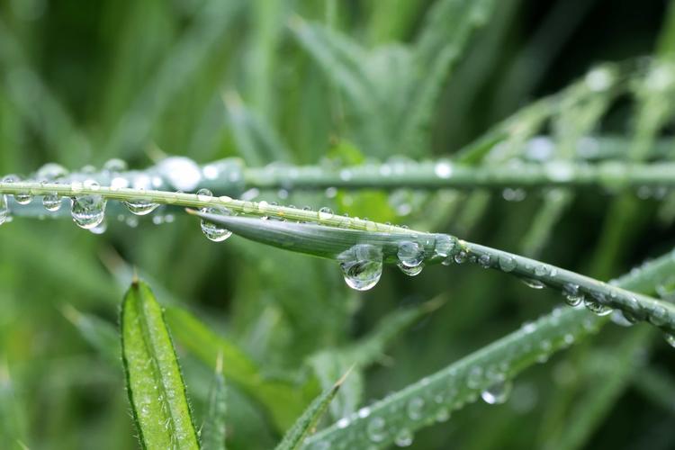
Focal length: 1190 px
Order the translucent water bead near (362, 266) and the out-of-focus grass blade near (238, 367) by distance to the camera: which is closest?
translucent water bead
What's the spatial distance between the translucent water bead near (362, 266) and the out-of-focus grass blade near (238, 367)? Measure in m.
0.038
